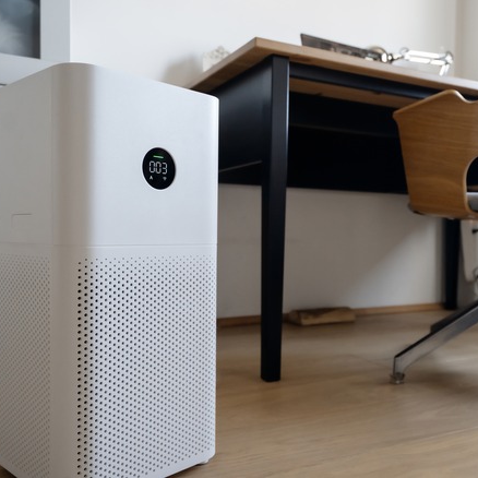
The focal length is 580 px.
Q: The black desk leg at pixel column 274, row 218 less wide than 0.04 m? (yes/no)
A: No.
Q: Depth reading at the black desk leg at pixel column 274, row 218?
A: The black desk leg at pixel column 274, row 218 sits about 1.46 m away.
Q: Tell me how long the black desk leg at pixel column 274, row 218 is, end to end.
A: It's 0.81 m long.
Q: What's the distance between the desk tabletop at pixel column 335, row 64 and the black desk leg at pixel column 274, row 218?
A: Estimated: 0.43 m.
